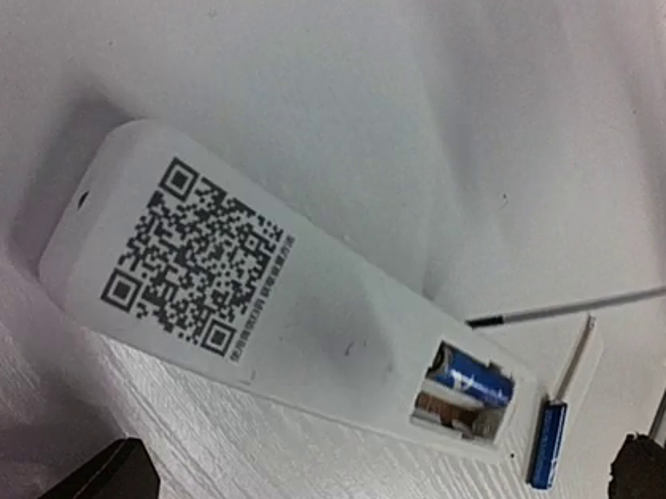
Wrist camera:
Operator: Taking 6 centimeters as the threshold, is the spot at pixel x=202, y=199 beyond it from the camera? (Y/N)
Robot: Y.
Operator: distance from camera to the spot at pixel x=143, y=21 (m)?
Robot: That's 0.096 meters.
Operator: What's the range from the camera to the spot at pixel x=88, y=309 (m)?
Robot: Somewhere near 0.076 meters.
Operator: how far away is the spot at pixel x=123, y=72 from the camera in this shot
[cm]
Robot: About 9.5 centimeters.
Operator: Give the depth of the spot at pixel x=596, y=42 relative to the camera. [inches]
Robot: Roughly 9.7 inches.
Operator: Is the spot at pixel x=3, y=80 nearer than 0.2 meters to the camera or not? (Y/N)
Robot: Y.
